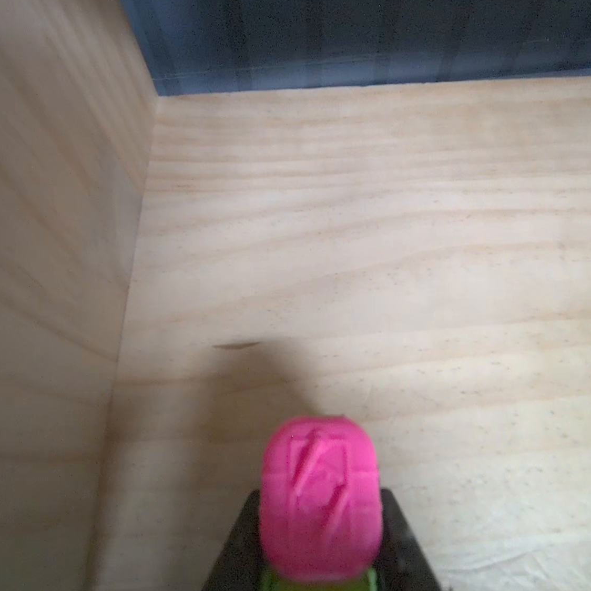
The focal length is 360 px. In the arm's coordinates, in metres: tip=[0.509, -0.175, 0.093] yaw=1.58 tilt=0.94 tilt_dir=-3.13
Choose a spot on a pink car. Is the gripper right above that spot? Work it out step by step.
Pink car: pixel (318, 486)
Spot straight below the gripper: (315, 513)
Offset right in the picture ≈ 0.001 m
Offset up in the picture ≈ 0.005 m
Picture right, in the arm's axes = (cos(yaw), sin(yaw)) = (cos(1.58), sin(1.58)) = (-0.009, 1.000)
Picture up, in the arm's axes = (-sin(yaw), cos(yaw)) = (-1.000, -0.009)
Move = offset right × picture right + offset up × picture up = 0.001 × (-0.009, 1.000) + 0.005 × (-1.000, -0.009) = (-0.005, 0.001) m
New position = tip + move = (0.509, -0.175) + (-0.005, 0.001) = (0.504, -0.174) m
Distance to move = √((-0.005)² + 0.001²) = 0.005 m
Lined up (within 0.02 m)? 0.005 < 0.02, so yes
